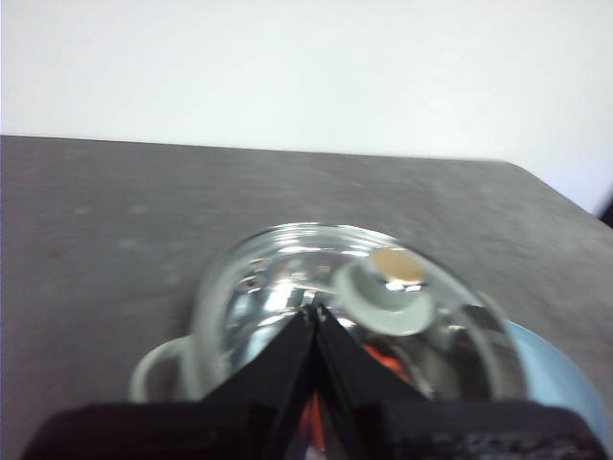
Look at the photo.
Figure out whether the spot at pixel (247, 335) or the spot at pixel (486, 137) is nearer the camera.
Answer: the spot at pixel (247, 335)
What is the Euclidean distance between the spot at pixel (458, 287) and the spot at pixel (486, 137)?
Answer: 79 cm
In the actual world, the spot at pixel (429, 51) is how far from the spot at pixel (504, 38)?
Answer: 18 cm
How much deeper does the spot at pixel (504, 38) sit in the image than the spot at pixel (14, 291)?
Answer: 47 cm
